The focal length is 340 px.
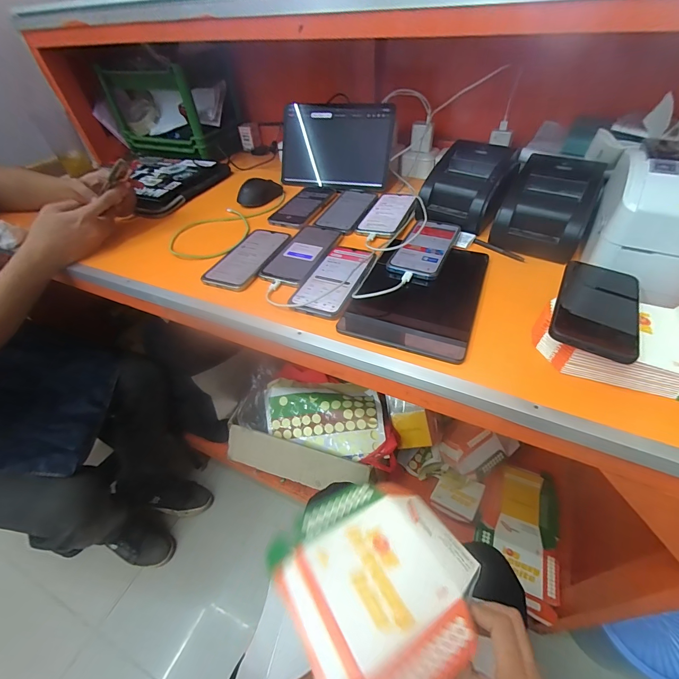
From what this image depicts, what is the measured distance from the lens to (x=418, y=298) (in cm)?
49.7

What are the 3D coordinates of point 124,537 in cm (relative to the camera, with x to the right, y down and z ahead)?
(-62.3, 57.4, 99.5)

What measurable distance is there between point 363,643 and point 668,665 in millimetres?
843

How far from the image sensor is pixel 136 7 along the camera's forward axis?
65.3 cm

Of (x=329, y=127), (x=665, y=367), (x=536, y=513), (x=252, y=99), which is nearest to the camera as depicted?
(x=665, y=367)

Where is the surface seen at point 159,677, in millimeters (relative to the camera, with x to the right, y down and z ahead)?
(-474, 891, 903)

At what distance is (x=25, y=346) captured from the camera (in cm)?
66.7

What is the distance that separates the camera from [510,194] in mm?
565

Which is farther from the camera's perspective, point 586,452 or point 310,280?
point 310,280

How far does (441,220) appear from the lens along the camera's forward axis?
2.063 ft

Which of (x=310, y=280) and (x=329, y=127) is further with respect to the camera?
(x=329, y=127)

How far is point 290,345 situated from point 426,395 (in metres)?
0.186

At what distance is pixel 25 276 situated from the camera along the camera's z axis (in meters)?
0.558

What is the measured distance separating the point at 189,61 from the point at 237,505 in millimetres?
1218

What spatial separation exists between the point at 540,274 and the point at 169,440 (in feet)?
3.488

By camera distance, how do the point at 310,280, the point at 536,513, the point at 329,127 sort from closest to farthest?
1. the point at 310,280
2. the point at 329,127
3. the point at 536,513

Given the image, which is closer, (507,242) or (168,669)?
(507,242)

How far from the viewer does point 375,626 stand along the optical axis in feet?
0.937

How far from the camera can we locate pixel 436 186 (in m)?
0.613

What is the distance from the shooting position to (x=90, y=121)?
94.0cm

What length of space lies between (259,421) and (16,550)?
2.602ft

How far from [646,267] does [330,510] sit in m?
0.474

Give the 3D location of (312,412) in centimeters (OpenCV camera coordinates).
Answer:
(-7.4, 19.6, 92.2)
